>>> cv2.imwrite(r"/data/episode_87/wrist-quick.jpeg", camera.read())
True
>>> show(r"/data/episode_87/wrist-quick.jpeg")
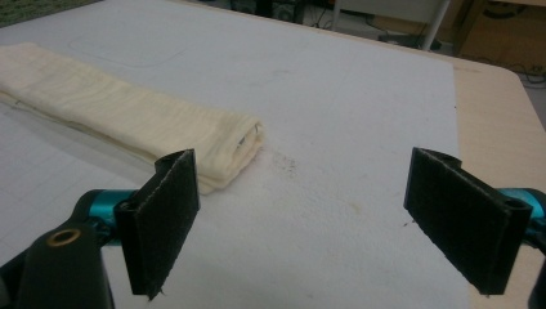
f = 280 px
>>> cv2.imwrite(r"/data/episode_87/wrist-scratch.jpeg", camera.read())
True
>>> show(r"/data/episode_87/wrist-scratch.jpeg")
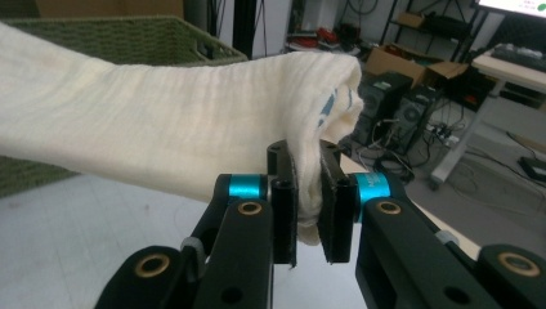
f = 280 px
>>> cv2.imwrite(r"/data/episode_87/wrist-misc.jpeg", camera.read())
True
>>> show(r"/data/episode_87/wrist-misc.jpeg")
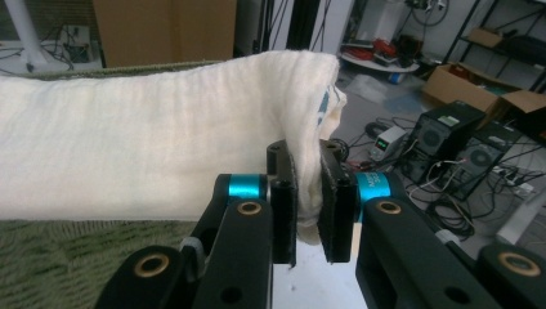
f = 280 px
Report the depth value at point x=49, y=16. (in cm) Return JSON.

{"value_cm": 177.1}

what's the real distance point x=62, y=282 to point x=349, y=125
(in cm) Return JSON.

{"value_cm": 189.0}

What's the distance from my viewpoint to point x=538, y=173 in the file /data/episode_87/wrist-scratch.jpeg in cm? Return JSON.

{"value_cm": 166.3}

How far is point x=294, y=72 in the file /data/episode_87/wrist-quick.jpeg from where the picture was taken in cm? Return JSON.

{"value_cm": 33.6}

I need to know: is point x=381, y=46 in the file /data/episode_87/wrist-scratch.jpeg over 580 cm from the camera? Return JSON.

{"value": false}

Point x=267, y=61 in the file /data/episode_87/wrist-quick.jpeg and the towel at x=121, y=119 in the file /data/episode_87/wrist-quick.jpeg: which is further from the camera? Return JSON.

{"value": "point x=267, y=61 in the file /data/episode_87/wrist-quick.jpeg"}

